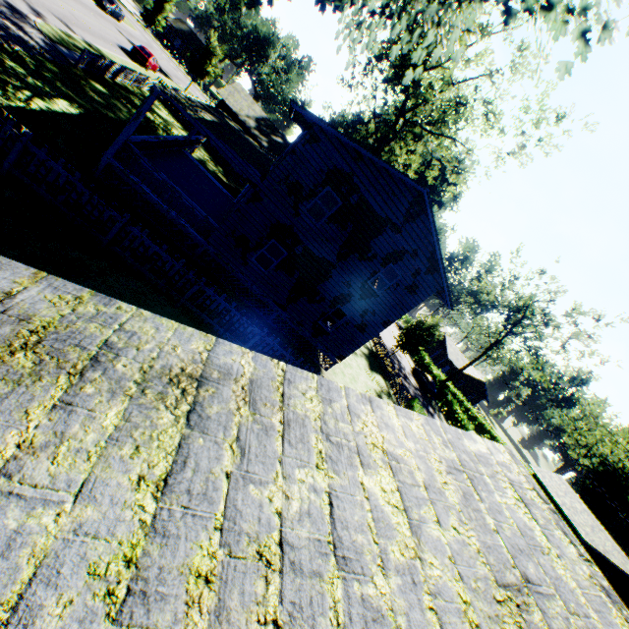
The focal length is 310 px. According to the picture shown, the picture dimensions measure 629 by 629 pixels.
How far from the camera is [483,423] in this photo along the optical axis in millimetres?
57000

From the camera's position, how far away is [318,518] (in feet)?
6.78

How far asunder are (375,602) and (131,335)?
2475mm

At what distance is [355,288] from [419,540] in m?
14.8

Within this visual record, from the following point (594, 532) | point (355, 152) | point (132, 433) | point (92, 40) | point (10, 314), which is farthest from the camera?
point (594, 532)

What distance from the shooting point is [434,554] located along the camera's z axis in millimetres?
2289

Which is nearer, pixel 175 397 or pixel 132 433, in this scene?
pixel 132 433

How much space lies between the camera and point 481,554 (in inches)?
98.7

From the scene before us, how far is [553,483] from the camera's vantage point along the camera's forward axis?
136 ft

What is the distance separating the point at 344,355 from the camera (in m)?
18.9

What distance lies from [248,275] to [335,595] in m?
15.0

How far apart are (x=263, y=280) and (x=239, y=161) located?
18.2ft

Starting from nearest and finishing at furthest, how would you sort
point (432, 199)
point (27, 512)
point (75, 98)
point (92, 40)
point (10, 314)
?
1. point (27, 512)
2. point (10, 314)
3. point (75, 98)
4. point (92, 40)
5. point (432, 199)

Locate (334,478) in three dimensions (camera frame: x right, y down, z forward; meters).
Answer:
(0.15, 1.25, 2.40)

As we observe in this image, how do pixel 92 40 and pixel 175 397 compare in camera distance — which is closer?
pixel 175 397

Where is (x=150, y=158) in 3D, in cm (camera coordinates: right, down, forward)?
(-858, -816, 1648)

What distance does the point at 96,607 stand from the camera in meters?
1.27

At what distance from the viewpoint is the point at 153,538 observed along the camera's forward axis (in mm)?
1549

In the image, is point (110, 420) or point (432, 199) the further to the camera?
point (432, 199)

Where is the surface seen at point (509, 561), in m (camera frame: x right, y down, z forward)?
(1.61, 2.04, 2.60)

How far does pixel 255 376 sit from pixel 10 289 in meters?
1.94

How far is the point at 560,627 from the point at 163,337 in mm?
3782

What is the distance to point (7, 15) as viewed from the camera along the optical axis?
16.4m
